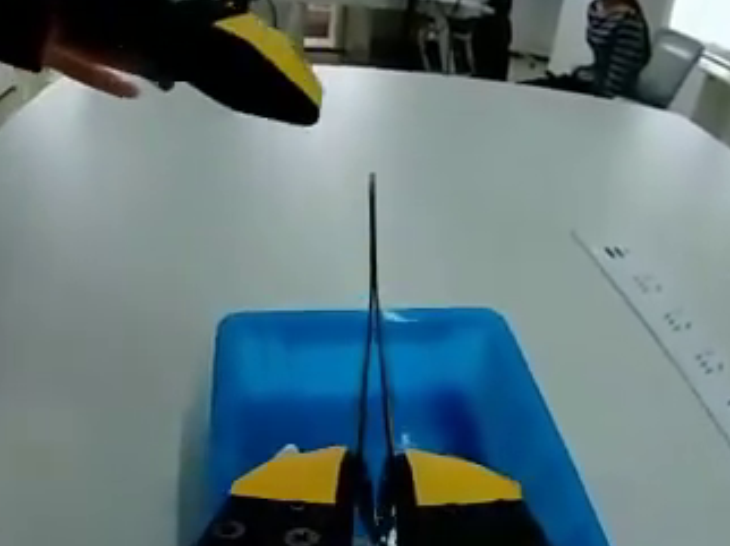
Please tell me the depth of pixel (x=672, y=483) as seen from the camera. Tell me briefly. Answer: Roughly 19.2 centimeters from the viewpoint.
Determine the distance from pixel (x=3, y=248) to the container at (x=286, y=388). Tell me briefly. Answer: Roughly 24.0 centimeters.
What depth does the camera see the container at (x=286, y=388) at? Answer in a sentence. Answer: It's roughly 20.8 centimeters from the lens.
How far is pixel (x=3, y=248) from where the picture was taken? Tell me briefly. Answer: Roughly 27.0 centimeters.
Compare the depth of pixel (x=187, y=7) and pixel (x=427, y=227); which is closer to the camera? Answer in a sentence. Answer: The nearer one is pixel (x=187, y=7).
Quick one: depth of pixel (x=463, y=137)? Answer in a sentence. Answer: That's 50.7 centimeters.
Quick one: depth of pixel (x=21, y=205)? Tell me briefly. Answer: Somewhere near 31.3 centimeters.
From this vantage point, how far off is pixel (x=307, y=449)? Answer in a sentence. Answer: It's about 19.8 centimeters away.
